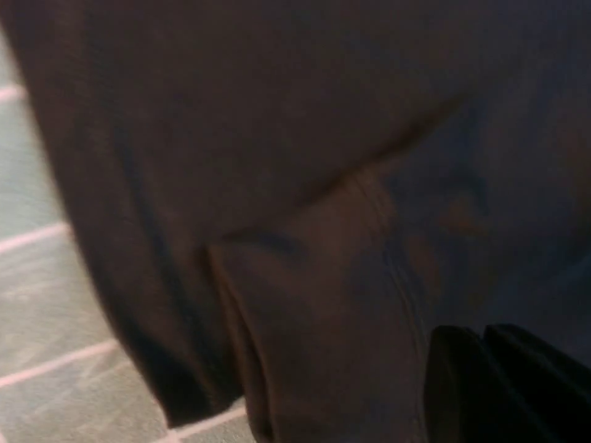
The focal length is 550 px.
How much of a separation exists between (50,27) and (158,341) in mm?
94

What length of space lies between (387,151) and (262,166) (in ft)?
0.135

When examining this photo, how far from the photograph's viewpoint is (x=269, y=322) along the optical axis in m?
0.181

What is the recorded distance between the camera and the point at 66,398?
166 mm

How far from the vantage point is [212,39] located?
0.154m

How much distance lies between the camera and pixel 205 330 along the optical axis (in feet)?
0.576

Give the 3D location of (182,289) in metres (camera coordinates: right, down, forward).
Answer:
(-0.035, 0.021, 0.170)

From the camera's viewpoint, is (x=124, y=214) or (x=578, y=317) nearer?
(x=124, y=214)

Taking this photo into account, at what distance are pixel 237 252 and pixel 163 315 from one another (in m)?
0.030

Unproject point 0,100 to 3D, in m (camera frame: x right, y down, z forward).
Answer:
(-0.077, -0.032, 0.143)

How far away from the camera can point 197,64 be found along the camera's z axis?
154mm

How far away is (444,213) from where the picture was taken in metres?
0.191

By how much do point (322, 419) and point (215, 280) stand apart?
6.4cm

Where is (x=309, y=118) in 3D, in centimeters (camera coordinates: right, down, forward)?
(0.4, -3.1, 16.9)

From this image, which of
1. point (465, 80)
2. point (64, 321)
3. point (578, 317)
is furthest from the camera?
point (578, 317)

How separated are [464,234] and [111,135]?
0.392 feet

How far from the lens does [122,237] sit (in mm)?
160

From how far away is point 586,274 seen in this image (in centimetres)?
21.3

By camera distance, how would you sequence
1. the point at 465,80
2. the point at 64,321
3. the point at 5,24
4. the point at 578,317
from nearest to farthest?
the point at 5,24, the point at 64,321, the point at 465,80, the point at 578,317

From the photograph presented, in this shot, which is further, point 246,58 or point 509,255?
point 509,255

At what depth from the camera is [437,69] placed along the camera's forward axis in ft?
0.584

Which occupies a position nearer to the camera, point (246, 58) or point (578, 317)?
point (246, 58)

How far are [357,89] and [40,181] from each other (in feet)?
0.315
